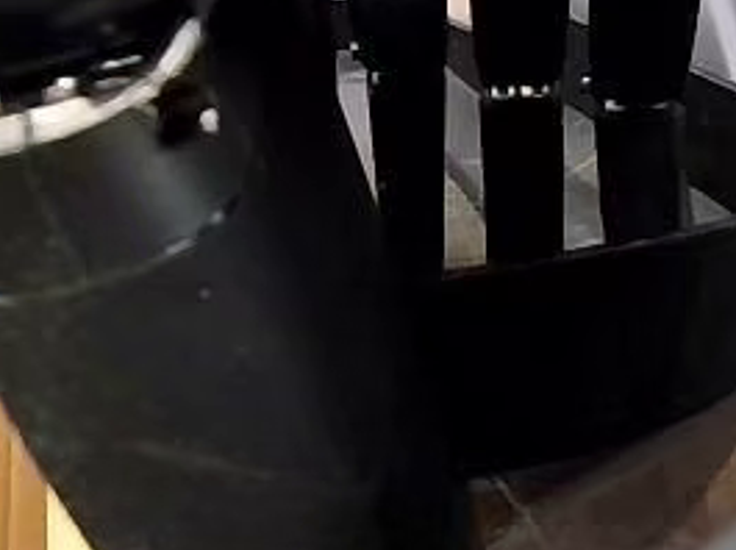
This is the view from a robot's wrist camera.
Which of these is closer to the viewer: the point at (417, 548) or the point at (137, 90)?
The point at (137, 90).
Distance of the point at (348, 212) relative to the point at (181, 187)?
0.6in.
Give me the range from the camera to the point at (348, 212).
2.8in.
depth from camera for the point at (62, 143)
2.4in.
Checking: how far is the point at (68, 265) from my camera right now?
2.5in.
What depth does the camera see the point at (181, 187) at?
2.5in.
